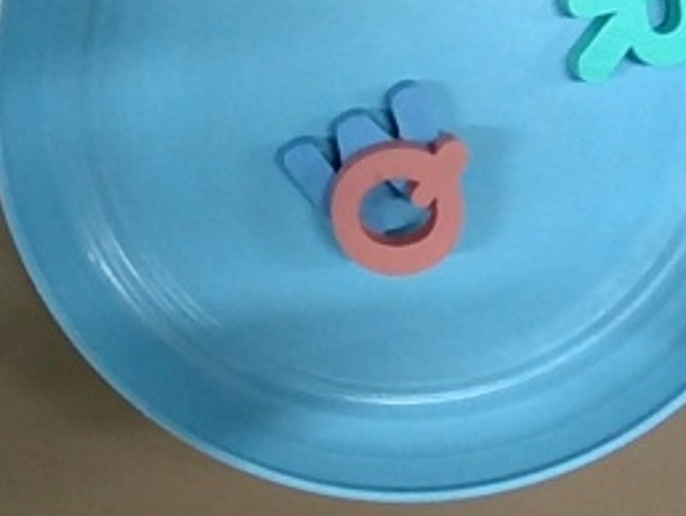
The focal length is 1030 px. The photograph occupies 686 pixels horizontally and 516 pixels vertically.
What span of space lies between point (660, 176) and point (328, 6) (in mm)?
94

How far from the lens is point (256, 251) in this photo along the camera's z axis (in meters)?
0.27

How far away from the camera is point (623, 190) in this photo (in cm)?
26.1

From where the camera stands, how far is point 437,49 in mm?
249

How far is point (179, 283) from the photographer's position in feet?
0.87

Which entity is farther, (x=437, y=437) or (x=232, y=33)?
(x=437, y=437)

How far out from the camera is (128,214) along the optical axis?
258 mm

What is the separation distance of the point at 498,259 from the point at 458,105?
4.2 cm

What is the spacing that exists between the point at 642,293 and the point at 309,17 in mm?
111

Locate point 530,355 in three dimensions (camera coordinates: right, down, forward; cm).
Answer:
(5.0, 2.5, 27.4)

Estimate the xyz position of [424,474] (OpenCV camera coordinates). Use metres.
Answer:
(0.021, 0.056, 0.271)

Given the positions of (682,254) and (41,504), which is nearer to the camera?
(682,254)

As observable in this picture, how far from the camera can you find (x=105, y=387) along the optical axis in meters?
0.28

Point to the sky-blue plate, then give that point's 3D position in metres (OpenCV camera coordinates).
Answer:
(131,331), at (-0.053, 0.018, 0.260)

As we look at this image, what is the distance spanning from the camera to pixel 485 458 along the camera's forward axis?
0.27m

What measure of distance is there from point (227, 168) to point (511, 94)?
0.240 feet

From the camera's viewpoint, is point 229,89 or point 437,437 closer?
point 229,89

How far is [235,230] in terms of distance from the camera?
0.863 ft
